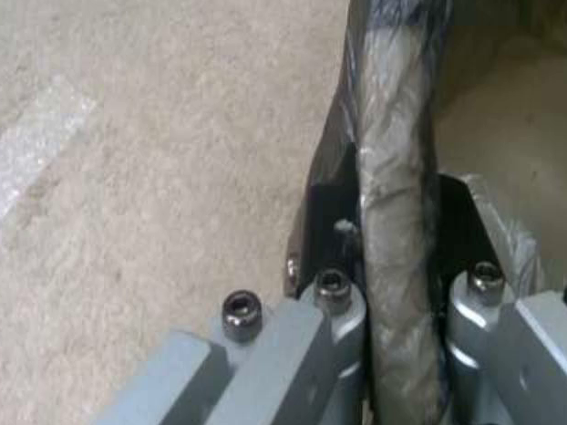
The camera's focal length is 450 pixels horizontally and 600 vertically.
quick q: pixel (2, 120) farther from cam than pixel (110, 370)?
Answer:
Yes
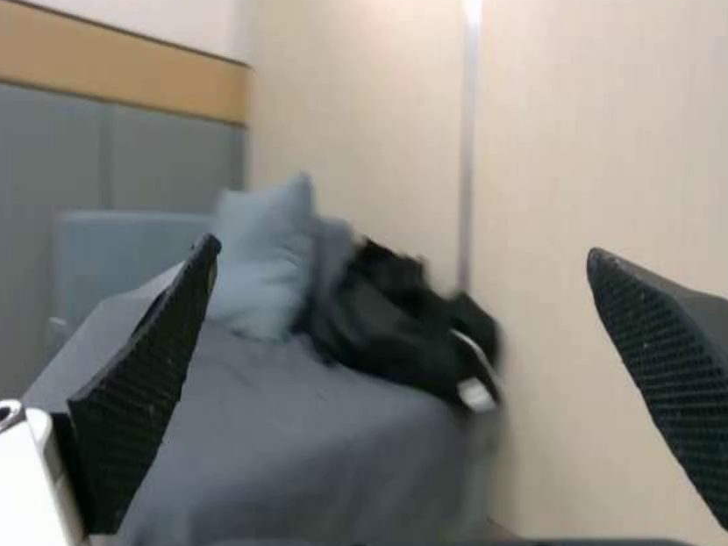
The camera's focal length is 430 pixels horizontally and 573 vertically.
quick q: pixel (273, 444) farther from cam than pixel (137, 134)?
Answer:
No
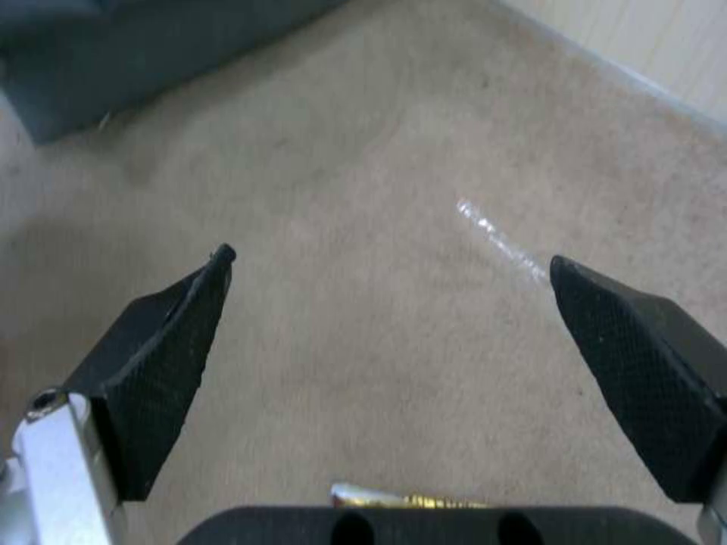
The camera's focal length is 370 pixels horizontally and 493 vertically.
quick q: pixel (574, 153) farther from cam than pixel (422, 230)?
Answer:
Yes
